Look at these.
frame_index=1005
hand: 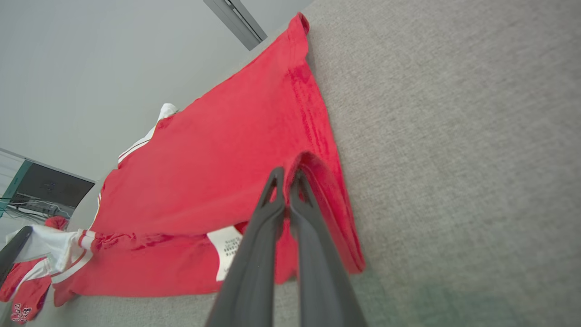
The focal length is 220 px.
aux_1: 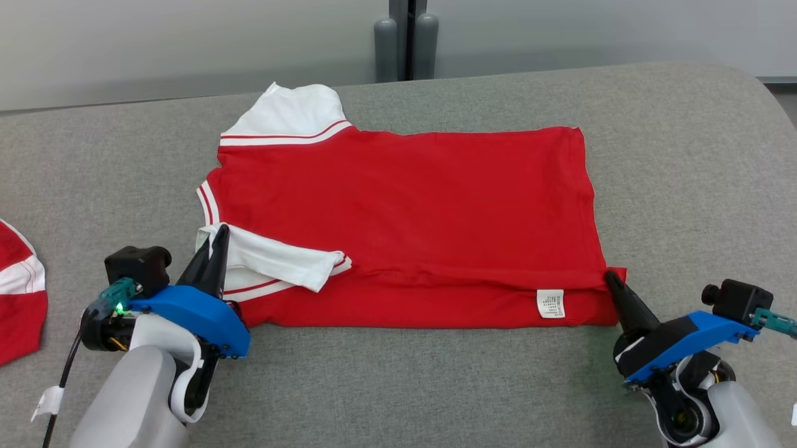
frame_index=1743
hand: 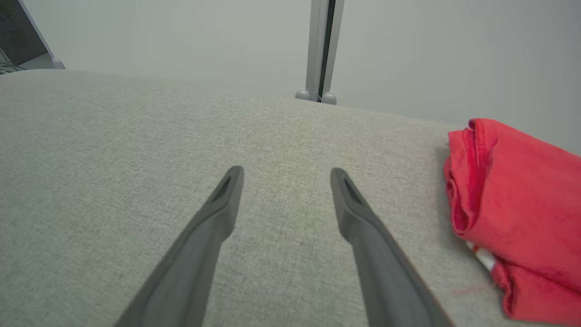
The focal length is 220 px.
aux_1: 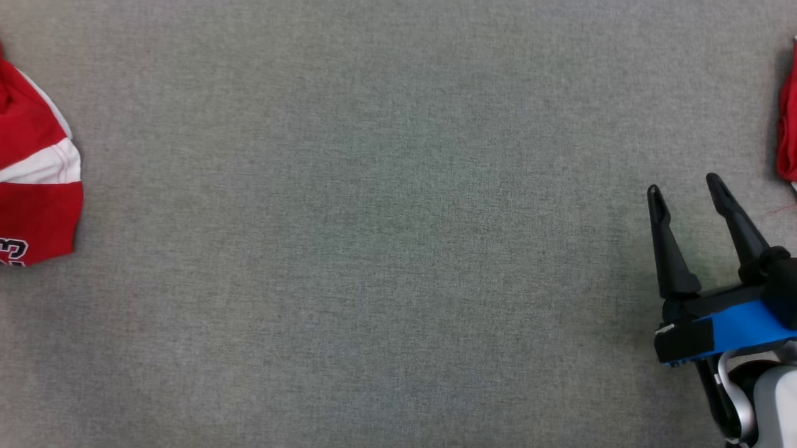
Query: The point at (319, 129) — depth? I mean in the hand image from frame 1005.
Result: I'd say 15.0 centimeters.
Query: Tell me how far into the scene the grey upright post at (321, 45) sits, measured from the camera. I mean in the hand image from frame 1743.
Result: Roughly 50.3 centimeters.
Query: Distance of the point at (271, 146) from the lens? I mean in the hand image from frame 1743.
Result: Roughly 21.2 centimeters.
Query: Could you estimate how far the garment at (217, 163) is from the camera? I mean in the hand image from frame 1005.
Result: Approximately 20.5 centimeters.
